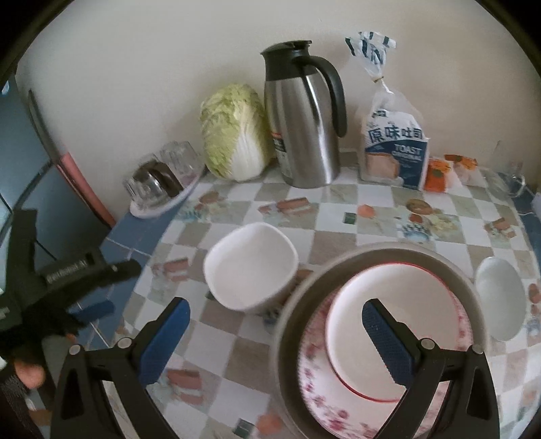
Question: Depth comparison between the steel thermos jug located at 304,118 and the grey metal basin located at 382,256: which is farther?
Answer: the steel thermos jug

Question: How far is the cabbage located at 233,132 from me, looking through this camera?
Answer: 335 millimetres

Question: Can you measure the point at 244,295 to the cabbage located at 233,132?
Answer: 278 millimetres

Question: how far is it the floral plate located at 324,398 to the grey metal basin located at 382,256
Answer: 158 millimetres

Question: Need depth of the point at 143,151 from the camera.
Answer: 645 millimetres

